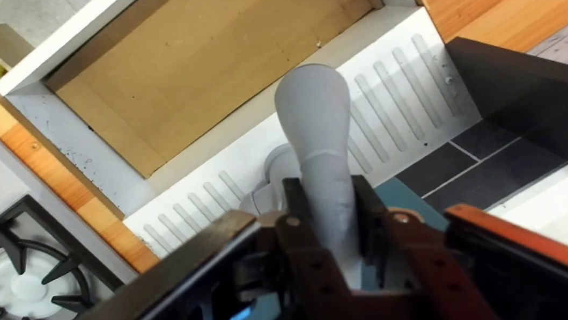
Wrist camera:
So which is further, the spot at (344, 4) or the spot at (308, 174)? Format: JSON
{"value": "spot at (344, 4)"}

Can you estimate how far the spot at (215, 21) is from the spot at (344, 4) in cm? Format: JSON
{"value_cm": 13.3}

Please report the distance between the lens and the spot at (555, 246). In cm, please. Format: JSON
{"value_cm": 11.0}

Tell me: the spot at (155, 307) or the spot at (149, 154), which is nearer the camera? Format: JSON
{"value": "spot at (155, 307)"}

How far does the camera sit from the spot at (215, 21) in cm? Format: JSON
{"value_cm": 39.6}

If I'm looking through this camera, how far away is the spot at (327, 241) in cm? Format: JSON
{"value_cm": 11.7}

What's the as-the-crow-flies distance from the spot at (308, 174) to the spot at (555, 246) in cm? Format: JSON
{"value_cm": 8.5}

